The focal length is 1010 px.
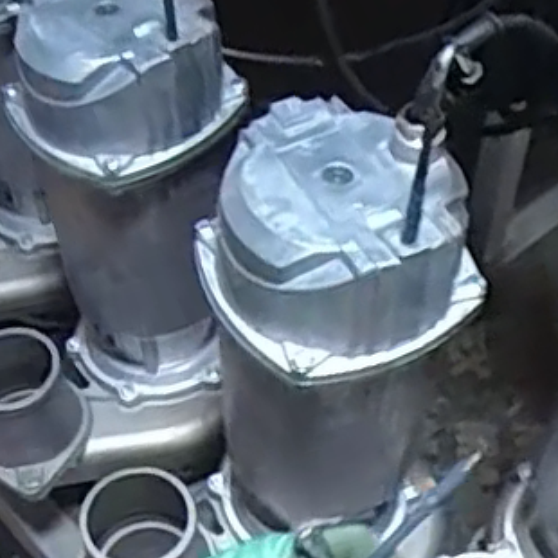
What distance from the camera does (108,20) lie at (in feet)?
1.949

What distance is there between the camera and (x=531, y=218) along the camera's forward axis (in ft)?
3.310

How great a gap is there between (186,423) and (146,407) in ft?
0.109

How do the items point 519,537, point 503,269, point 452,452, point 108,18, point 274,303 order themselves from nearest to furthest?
point 274,303 < point 108,18 < point 519,537 < point 452,452 < point 503,269

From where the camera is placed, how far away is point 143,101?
570mm

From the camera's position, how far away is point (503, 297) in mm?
974

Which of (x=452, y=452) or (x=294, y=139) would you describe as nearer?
(x=294, y=139)

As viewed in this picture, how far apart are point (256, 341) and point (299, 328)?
1.12 inches

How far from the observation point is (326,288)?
463mm

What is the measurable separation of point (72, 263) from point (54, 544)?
247 mm

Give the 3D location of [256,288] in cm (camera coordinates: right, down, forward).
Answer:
(-1.1, 0.5, 48.1)

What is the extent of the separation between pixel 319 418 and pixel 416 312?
0.089 m

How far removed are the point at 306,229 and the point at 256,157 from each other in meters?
0.058

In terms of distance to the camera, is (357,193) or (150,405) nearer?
(357,193)

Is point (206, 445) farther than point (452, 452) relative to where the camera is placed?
No

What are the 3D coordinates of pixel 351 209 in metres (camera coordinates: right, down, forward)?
(0.033, -0.032, 0.475)

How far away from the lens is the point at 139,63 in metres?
0.553

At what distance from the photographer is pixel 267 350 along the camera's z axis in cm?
49.7

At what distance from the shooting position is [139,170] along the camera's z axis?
595 millimetres

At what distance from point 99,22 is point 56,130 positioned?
67mm

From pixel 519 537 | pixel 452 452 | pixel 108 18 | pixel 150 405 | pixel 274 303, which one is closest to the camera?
pixel 274 303

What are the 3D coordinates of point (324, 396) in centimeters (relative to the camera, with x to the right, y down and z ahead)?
(2.4, 6.2, 52.7)

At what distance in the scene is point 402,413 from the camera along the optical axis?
0.547 metres
